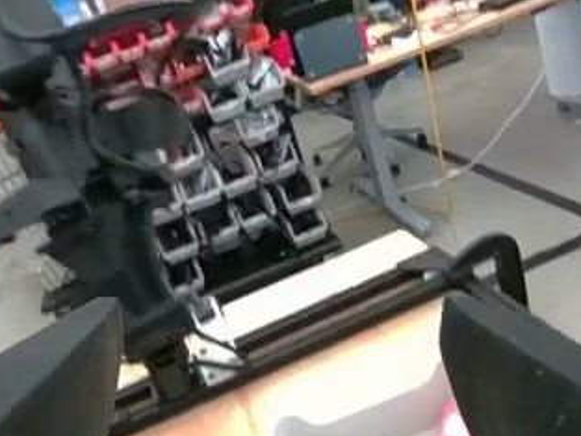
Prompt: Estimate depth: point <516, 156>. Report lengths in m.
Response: 3.01

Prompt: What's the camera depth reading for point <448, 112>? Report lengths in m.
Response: 3.82

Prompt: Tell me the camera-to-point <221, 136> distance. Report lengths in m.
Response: 2.30

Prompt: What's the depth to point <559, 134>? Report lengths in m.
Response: 3.11

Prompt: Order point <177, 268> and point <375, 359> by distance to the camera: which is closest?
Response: point <375, 359>

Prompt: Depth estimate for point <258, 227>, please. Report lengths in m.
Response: 2.37

